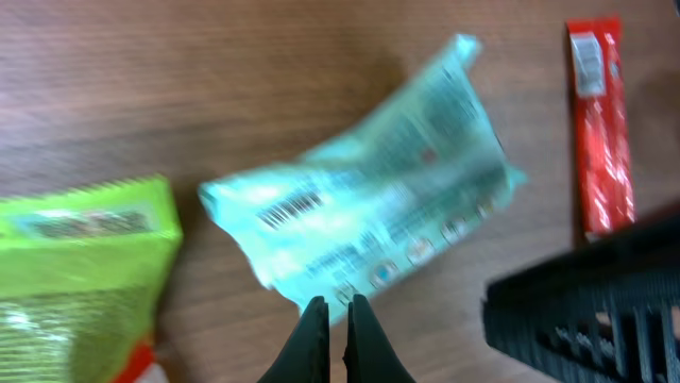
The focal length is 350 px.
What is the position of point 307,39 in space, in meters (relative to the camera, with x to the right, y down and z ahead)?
(-0.015, -0.068, 0.154)

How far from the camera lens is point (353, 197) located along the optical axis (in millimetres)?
137

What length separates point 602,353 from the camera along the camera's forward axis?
9.7 centimetres

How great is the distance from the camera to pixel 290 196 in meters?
0.130

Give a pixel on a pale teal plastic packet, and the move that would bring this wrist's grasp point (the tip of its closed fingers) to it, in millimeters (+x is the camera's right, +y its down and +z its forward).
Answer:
[371,202], offset (13, -30, 45)

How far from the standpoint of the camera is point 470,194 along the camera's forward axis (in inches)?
5.97

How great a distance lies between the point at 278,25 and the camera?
5.90 inches

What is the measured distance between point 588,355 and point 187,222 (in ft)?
0.493

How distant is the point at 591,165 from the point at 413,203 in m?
0.130

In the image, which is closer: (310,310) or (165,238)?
(310,310)

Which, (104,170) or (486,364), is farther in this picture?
(486,364)

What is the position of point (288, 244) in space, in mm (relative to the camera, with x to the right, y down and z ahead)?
(-21, 21, 139)

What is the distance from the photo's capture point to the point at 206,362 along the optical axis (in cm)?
15.8

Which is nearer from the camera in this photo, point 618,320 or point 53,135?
point 618,320

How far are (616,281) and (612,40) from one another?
0.175 metres

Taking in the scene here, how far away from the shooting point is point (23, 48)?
12.6 cm

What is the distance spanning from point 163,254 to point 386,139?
0.314 ft

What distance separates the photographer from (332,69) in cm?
15.9
